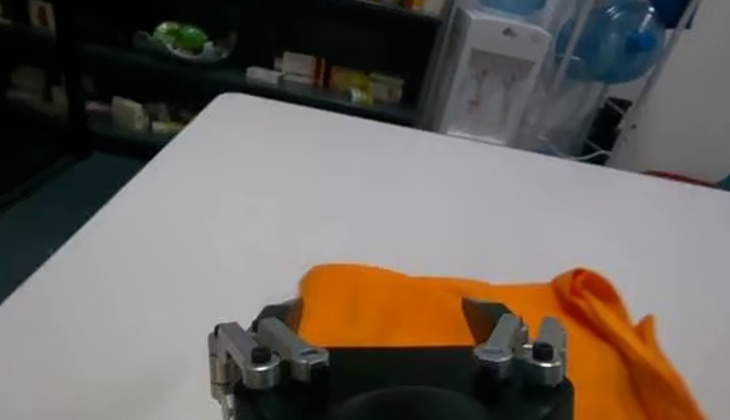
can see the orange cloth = Yes
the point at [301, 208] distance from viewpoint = 16.1 inches
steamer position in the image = Not in view
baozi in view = No
